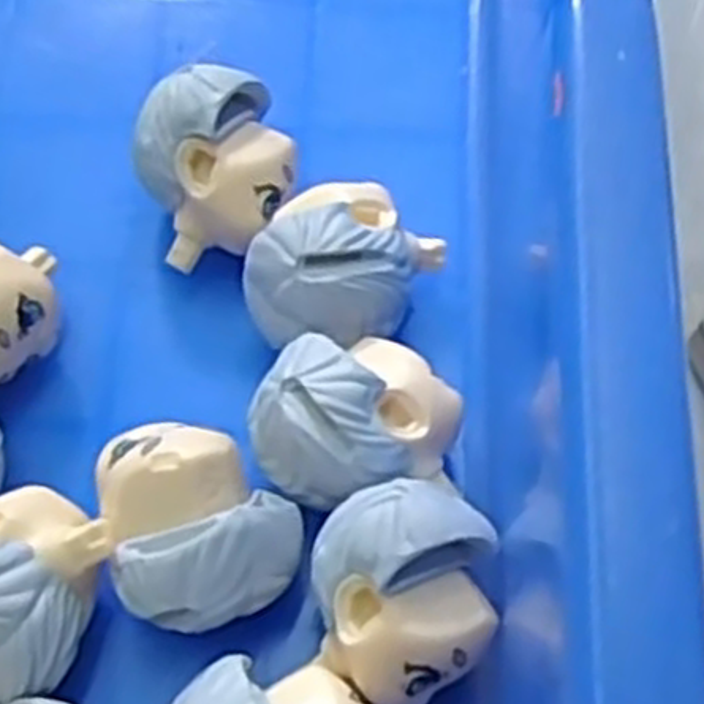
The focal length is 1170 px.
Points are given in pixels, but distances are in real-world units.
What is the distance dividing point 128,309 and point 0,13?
0.067 metres

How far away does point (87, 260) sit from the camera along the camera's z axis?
0.612 feet

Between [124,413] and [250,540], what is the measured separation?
42 millimetres

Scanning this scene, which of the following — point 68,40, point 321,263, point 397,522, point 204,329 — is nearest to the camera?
point 397,522

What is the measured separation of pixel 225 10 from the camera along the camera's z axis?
0.693 feet

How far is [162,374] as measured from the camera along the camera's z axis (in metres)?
0.177

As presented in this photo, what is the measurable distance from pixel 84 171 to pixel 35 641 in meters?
0.085

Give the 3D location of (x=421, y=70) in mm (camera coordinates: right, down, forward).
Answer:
(12, -48, 204)

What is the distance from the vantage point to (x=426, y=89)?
0.662 feet

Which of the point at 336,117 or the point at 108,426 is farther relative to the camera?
the point at 336,117

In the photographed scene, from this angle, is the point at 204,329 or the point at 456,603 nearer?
the point at 456,603

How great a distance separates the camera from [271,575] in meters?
0.145

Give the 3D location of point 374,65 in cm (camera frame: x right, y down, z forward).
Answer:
(0.4, -4.9, 20.5)

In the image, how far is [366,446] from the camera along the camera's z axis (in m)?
0.148

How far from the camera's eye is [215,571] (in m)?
0.139

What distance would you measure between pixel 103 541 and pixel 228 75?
0.073 m

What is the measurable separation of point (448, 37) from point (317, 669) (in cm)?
11.7

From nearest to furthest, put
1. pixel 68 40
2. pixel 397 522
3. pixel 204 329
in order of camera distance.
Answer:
pixel 397 522, pixel 204 329, pixel 68 40

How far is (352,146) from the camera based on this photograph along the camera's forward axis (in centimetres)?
19.6

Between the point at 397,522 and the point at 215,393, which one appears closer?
the point at 397,522

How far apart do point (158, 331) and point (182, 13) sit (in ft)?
0.211

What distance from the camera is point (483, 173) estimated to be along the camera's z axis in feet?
0.629

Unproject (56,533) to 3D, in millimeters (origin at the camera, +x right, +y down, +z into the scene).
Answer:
(-37, 23, 146)
